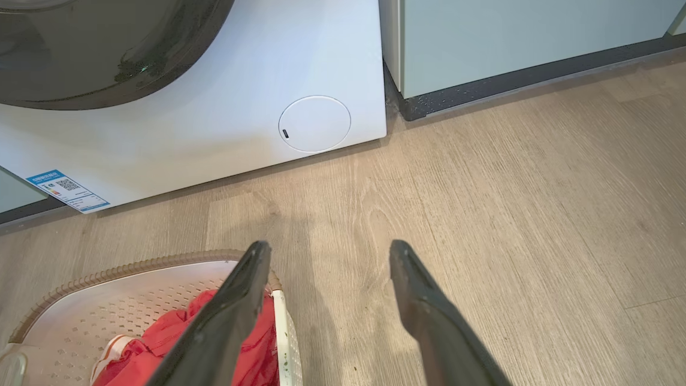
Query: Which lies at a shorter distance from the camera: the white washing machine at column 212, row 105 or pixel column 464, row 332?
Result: pixel column 464, row 332
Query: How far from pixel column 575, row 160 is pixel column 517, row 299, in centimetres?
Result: approximately 24.7 centimetres
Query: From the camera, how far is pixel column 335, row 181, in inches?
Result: approximately 20.1 inches
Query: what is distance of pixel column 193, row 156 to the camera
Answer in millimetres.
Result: approximately 459 millimetres
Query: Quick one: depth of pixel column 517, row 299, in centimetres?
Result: approximately 37.2 centimetres
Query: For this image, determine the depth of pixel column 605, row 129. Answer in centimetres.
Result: approximately 48.8 centimetres
